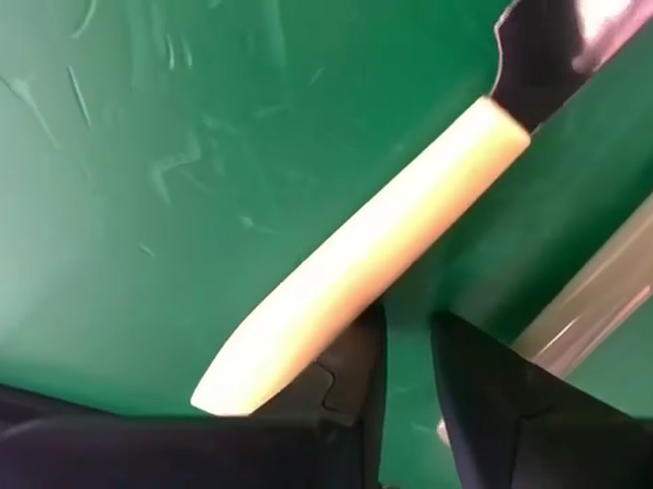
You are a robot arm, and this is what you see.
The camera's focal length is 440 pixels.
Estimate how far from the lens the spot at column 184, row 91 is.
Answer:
3.2 inches
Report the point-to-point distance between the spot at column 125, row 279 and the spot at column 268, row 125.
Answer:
2.5 inches
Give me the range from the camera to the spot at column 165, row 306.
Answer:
4.9 inches
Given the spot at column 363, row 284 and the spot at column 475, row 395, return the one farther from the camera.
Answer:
the spot at column 363, row 284
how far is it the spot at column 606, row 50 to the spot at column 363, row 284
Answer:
2.3 inches
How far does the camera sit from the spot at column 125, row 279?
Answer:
4.7 inches
